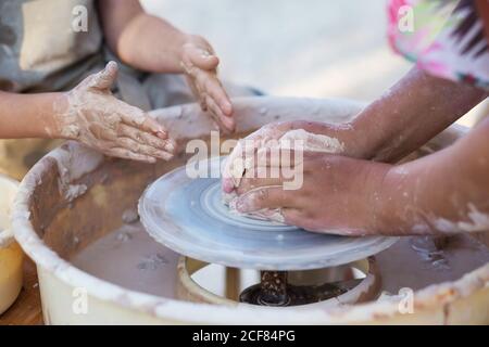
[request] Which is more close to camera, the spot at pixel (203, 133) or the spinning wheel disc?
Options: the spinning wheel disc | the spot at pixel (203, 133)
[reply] the spinning wheel disc
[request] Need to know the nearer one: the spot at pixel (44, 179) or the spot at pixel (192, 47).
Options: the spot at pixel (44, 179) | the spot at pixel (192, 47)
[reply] the spot at pixel (44, 179)
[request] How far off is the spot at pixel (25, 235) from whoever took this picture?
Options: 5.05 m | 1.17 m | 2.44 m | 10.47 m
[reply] 1.17 m
